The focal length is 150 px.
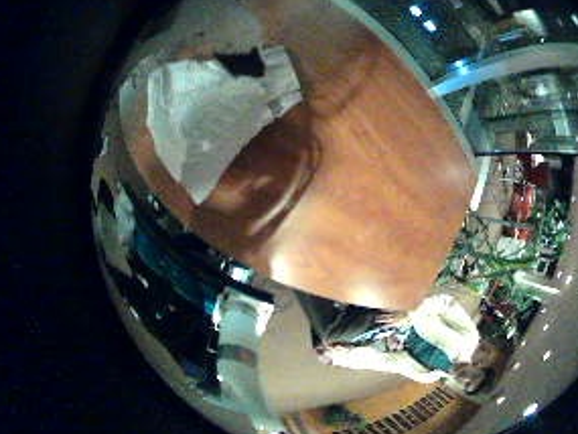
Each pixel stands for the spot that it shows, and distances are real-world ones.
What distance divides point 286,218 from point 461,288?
3429 millimetres

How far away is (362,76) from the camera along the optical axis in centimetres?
21.6

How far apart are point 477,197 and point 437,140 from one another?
1043 millimetres

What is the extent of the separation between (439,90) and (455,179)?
558mm

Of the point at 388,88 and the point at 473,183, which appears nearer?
the point at 388,88

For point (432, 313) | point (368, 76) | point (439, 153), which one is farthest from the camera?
point (432, 313)

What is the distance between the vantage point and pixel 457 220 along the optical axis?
12.01 inches

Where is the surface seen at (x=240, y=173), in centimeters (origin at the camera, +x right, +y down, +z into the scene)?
(-8.8, -7.1, 27.4)

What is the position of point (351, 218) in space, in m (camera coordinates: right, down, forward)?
(0.124, 0.004, 0.294)

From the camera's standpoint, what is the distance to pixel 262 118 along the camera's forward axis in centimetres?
20.8

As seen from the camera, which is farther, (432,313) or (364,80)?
(432,313)

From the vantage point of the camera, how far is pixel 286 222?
295mm

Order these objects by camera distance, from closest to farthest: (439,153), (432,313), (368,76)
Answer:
(368,76) → (439,153) → (432,313)

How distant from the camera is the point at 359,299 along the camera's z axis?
0.350 meters

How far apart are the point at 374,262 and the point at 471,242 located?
29.94 inches

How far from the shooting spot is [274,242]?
0.305m

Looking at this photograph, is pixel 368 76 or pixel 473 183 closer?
pixel 368 76

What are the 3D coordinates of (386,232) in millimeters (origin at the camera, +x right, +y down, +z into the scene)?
(217, 43, 305)

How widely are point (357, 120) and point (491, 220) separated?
200.1 cm

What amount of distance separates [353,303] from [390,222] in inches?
9.16

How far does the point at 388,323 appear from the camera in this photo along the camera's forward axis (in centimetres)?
58.9

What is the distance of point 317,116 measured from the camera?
9.71 inches

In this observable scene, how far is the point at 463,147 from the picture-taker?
0.451m
